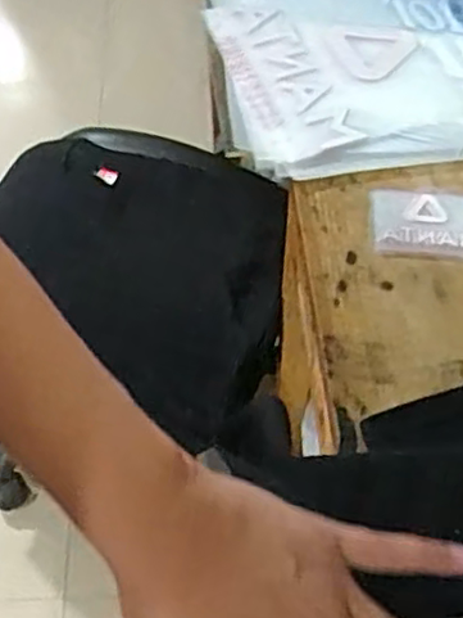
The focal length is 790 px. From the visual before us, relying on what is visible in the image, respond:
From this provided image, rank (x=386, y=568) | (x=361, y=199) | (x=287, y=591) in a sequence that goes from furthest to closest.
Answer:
(x=361, y=199) > (x=386, y=568) > (x=287, y=591)

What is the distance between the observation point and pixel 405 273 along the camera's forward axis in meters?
0.64

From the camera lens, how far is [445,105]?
71.9 cm

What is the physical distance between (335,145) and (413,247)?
0.12 meters

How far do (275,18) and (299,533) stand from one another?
1.976ft

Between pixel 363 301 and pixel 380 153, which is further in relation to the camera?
pixel 380 153

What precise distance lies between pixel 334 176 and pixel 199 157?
52.9 centimetres

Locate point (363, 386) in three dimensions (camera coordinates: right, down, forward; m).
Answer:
(0.095, 0.054, 0.585)

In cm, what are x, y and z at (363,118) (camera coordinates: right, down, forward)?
(12.0, -17.4, 71.3)

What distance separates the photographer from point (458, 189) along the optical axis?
2.223 ft

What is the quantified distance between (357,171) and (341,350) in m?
0.18

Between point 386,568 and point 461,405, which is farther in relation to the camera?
point 461,405

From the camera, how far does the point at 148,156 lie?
3.935ft

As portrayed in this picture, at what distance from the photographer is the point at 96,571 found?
131.1 cm

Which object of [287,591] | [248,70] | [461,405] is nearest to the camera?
[287,591]

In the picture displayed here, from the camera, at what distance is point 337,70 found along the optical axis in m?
0.76

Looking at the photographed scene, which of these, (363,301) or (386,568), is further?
(363,301)

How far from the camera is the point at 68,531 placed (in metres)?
1.35

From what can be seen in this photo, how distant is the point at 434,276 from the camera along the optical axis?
63.7 cm

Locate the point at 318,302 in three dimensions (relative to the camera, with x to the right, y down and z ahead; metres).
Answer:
(0.068, -0.007, 0.628)

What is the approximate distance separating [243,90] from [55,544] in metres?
0.89

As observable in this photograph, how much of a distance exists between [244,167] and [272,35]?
1.217 feet

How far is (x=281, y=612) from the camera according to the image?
323 mm
